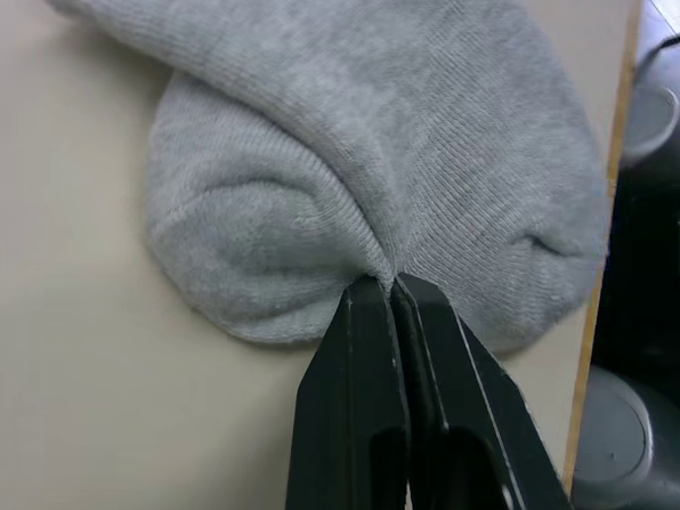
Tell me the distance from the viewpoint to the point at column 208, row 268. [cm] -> about 8.5 cm
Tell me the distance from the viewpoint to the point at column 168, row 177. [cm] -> about 8.4 cm
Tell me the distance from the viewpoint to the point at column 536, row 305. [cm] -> about 10.2 cm
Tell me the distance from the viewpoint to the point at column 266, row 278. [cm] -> about 8.9 cm
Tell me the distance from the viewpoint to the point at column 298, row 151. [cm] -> about 8.1 cm
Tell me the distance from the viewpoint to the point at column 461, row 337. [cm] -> about 7.0 cm
